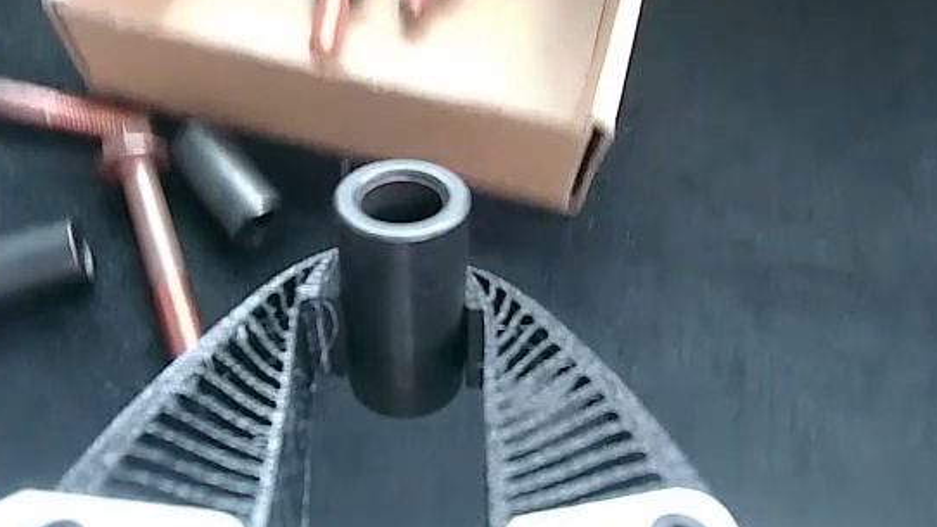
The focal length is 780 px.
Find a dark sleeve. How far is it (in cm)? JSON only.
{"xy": [401, 258], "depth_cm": 10.6}
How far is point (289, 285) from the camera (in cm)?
12.2
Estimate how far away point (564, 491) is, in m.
0.08
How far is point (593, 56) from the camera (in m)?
0.24
